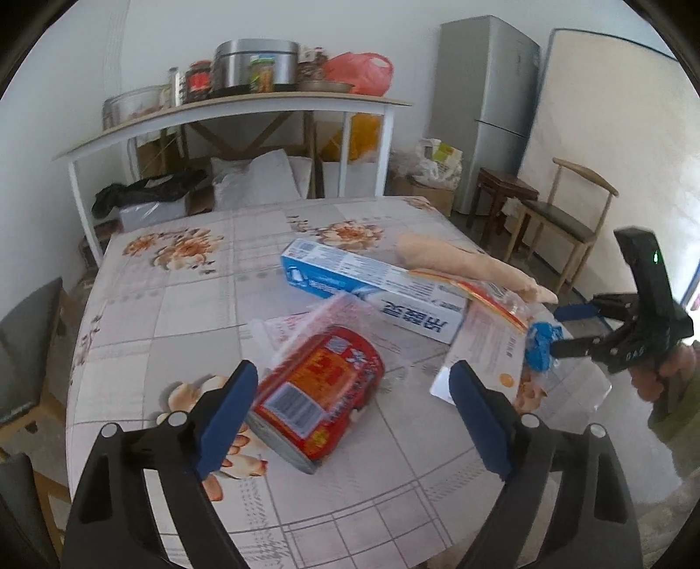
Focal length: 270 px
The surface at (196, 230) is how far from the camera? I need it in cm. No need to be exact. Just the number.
43

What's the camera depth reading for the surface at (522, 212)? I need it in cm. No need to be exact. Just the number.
113

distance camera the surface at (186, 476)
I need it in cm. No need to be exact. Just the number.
5

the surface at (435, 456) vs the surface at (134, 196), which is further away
surface at (134, 196)

